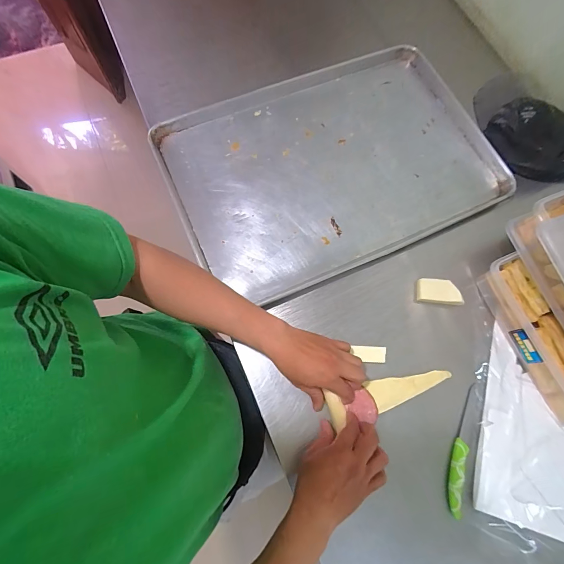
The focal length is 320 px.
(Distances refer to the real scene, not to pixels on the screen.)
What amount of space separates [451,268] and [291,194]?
337mm

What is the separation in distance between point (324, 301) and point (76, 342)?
1.293 ft

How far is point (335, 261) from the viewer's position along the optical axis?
56.8cm

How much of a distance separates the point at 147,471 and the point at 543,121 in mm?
916

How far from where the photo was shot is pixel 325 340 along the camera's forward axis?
18.64 inches

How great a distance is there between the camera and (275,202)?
23.83 inches

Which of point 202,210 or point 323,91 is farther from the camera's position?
point 323,91

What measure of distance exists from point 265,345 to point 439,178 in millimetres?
489

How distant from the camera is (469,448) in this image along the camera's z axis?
1.611 ft

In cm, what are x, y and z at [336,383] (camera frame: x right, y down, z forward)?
(7.5, 14.0, 44.5)

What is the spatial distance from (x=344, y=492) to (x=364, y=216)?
44.3cm

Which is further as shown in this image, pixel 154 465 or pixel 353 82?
pixel 353 82

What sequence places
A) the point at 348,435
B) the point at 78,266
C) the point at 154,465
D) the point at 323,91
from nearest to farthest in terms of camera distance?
1. the point at 154,465
2. the point at 78,266
3. the point at 348,435
4. the point at 323,91

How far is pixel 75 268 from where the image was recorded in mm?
311

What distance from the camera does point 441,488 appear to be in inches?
18.65

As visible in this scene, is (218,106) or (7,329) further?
(218,106)

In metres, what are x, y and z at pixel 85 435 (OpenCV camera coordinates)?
(-0.122, 0.095, 0.199)

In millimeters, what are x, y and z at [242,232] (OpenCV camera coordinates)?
(-73, -90, 589)

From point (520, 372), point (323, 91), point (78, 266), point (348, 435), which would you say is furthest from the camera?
point (323, 91)

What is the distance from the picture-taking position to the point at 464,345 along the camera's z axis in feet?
1.761

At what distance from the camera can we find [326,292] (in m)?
0.558

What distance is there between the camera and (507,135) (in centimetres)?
63.5

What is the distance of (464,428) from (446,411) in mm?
35
